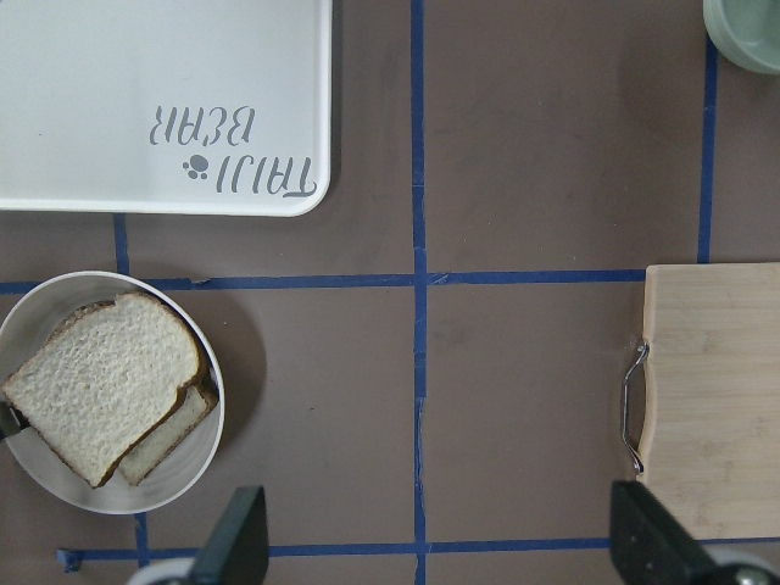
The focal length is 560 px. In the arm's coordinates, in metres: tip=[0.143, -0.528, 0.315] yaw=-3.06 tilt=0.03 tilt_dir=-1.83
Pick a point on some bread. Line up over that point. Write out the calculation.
Bread: at (115, 371)
Where the gripper would land: (404, 337)
Gap right in the picture ≈ -0.226 m
Gap up in the picture ≈ -0.018 m
Picture right, in the arm's axes = (cos(yaw), sin(yaw)) = (cos(-3.06), sin(-3.06)) = (-0.997, -0.082)
Picture up, in the arm's axes = (-sin(yaw), cos(yaw)) = (0.082, -0.997)
Move = gap right * picture right + gap up * picture up = -0.226 * (-0.997, -0.082) + (-0.018) * (0.082, -0.997) = (0.224, 0.036) m
Goal = tip + move = (0.143, -0.528) + (0.224, 0.036) = (0.367, -0.492) m
Distance to move = sqrt(0.224^2 + 0.036^2) = 0.227 m
Lined up before moving (within 0.02 m)? 0.227 >= 0.02, so no
